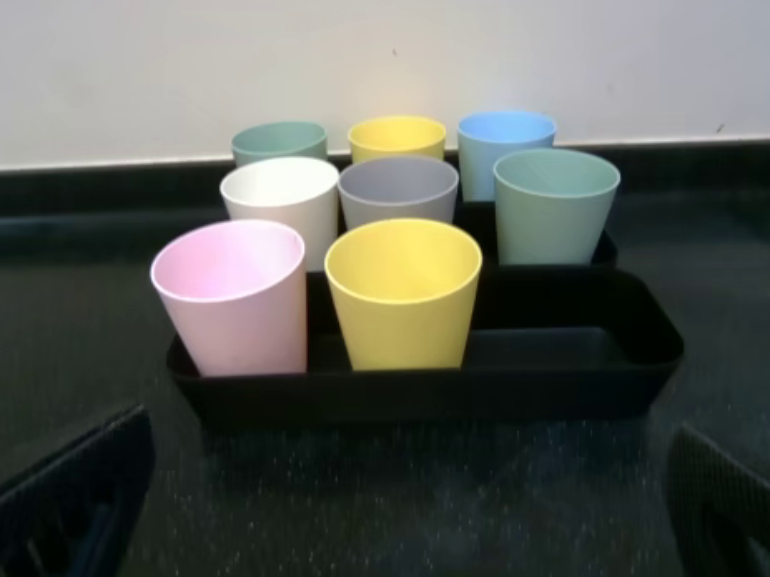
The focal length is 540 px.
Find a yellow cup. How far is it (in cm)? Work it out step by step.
Location: (401, 261)
Edges: (402, 218), (406, 368)
Apparent size = sqrt((406 - 402)^2 + (368 - 218)^2) = 150 px
True size: about 7.9 cm
Depth = focal length * true size / apparent size = 540 * 7.9 / 150 = 28.4 cm
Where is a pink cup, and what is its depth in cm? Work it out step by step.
Location: (228, 268)
Edges: (225, 222), (231, 375)
Apparent size = sqrt((231 - 225)^2 + (375 - 222)^2) = 153 px
True size: about 8.0 cm
Depth = focal length * true size / apparent size = 540 * 8.0 / 153 = 28.2 cm
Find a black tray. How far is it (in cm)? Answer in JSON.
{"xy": [576, 346], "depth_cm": 32.8}
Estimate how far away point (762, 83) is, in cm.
44.7
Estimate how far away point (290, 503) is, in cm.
24.8
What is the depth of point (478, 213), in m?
0.401
